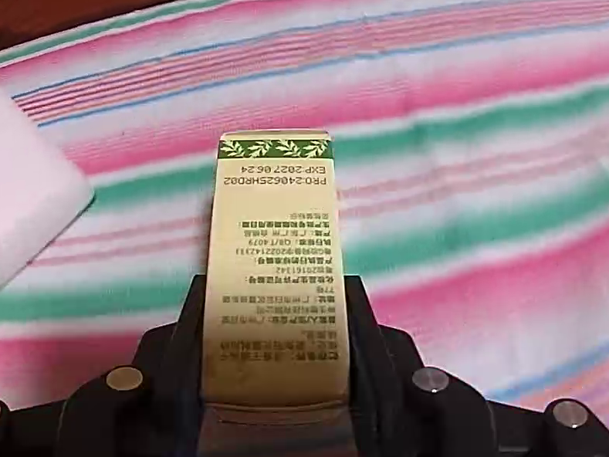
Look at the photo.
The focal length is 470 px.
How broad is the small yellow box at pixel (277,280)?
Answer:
3.0cm
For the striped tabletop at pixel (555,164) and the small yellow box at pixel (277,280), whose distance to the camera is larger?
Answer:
the striped tabletop
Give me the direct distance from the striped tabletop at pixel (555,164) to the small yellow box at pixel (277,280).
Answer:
11.4cm
